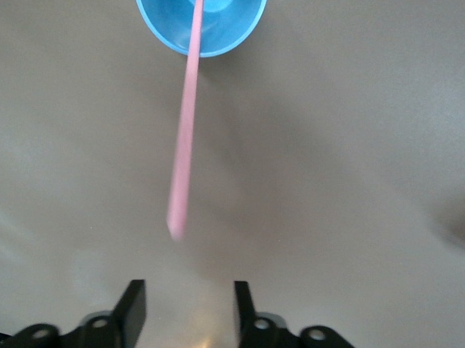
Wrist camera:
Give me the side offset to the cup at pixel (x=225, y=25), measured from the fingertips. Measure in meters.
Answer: Right: 0.022 meters
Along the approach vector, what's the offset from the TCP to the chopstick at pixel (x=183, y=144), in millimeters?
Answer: 6 millimeters
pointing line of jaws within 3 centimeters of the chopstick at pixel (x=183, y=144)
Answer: No
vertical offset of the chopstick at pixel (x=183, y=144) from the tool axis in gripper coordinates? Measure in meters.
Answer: Up: 0.081 meters
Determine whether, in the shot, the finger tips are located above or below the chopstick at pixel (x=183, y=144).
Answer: Below
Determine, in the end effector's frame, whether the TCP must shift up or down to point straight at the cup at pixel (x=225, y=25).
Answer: Up
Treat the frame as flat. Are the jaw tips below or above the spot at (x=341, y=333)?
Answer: Above
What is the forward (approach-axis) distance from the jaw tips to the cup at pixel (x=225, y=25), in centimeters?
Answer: 9.8 centimeters
